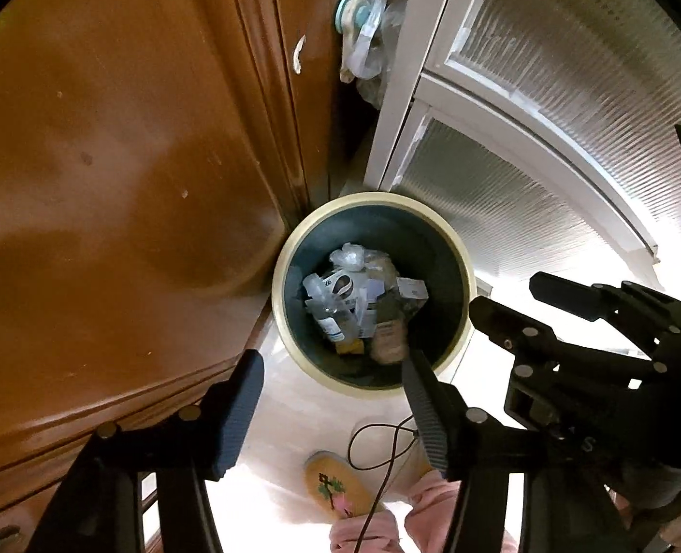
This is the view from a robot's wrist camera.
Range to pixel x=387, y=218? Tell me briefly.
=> From the lens, pixel x=387, y=218 is about 376 mm away.
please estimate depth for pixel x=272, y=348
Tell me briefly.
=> The distance from the camera to pixel x=272, y=348 is 521 mm.
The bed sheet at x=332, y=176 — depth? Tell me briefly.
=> I can't find the bed sheet in this picture.
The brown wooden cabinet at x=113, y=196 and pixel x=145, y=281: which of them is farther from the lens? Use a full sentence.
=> Of the brown wooden cabinet at x=113, y=196 and pixel x=145, y=281, the one with the larger depth is pixel x=145, y=281.
